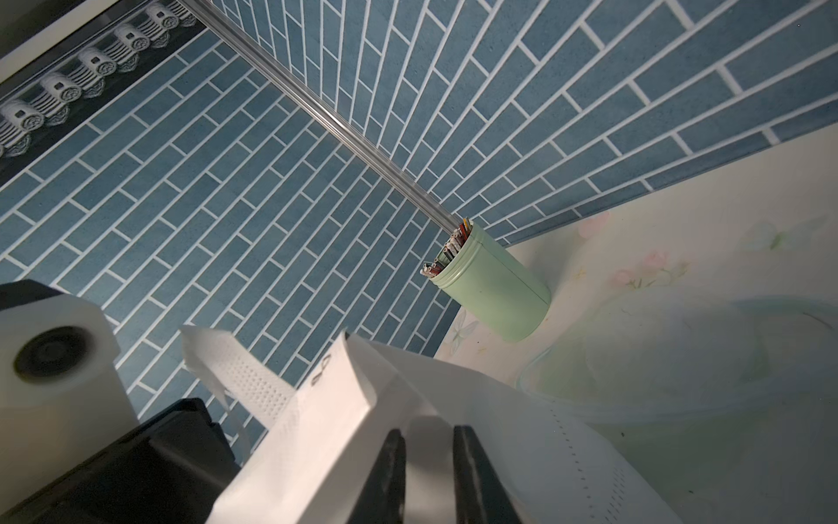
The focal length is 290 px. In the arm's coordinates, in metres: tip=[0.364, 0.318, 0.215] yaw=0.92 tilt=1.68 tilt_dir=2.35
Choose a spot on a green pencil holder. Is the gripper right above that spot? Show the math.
Green pencil holder: at (484, 279)
Going straight down, the gripper lands at: (444, 454)
Offset right in the picture ≈ 0.017 m
Offset up in the picture ≈ 0.320 m
Picture right, in the arm's axes = (cos(yaw), sin(yaw)) = (cos(0.92), sin(0.92)) = (0.606, 0.796)
Picture up, in the arm's axes = (-sin(yaw), cos(yaw)) = (-0.796, 0.606)
Move = offset right · picture right + offset up · picture up = 0.017 · (0.606, 0.796) + 0.320 · (-0.796, 0.606) = (-0.244, 0.207) m
New position = tip + move = (0.364, 0.318) + (-0.244, 0.207) = (0.120, 0.525) m
Distance to move = √((-0.244)² + 0.207²) = 0.320 m
Lined up (within 0.02 m)? 0.320 ≥ 0.02, so no
